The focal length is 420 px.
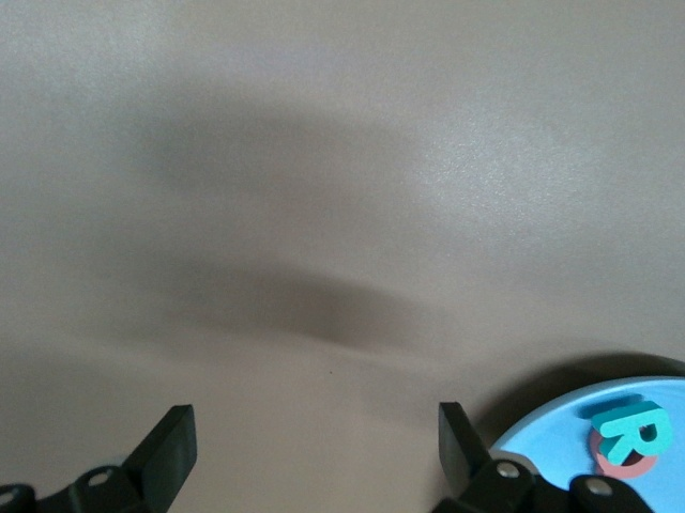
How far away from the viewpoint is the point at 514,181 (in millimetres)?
198

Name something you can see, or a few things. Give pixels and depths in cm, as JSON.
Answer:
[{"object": "blue plate", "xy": [557, 438], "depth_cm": 22.0}]

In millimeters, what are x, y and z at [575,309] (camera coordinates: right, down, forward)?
(118, 26, 211)

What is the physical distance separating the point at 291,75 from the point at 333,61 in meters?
0.02

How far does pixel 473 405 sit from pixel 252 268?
0.14 metres

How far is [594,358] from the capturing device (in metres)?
0.22

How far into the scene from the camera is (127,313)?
222 millimetres

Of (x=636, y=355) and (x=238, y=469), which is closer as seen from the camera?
(x=636, y=355)

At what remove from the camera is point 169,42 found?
190 mm

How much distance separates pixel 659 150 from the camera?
19.2 cm

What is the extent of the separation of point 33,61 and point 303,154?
0.13 metres

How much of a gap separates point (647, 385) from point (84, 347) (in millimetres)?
290

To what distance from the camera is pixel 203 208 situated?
0.21m

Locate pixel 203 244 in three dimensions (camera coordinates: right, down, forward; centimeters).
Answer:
(-7.2, -0.7, 21.2)

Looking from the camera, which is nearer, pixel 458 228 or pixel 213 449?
pixel 458 228

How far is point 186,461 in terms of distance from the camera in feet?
0.46

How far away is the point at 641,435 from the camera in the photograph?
210 mm

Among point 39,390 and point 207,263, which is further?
point 39,390
